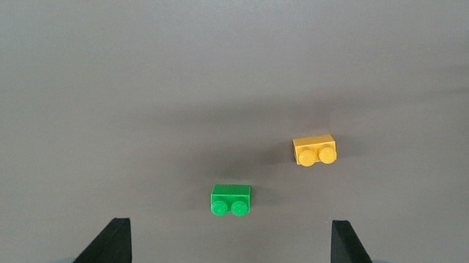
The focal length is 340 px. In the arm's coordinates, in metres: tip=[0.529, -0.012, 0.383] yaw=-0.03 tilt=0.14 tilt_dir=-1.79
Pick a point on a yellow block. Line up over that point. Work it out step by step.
Yellow block: pixel (314, 151)
Spot straight below the gripper: (253, 84)
Error right in the image ≈ 0.094 m
Error up in the image ≈ -0.099 m
Image right, in the arm's axes = (cos(yaw), sin(yaw)) = (cos(-0.03), sin(-0.03)) = (1.000, -0.030)
Image up, in the arm's axes = (-sin(yaw), cos(yaw)) = (0.030, 1.000)
Move = error right × image right + error up × image up = 0.094 × (1.000, -0.030) + (-0.099) × (0.030, 1.000) = (0.091, -0.102) m
Target = tip + move = (0.529, -0.012) + (0.091, -0.102) = (0.620, -0.114) m
Distance to move = √(0.091² + (-0.102)²) = 0.137 m
Lined up before the move (within 0.02 m)? 0.137 ≥ 0.02, so no
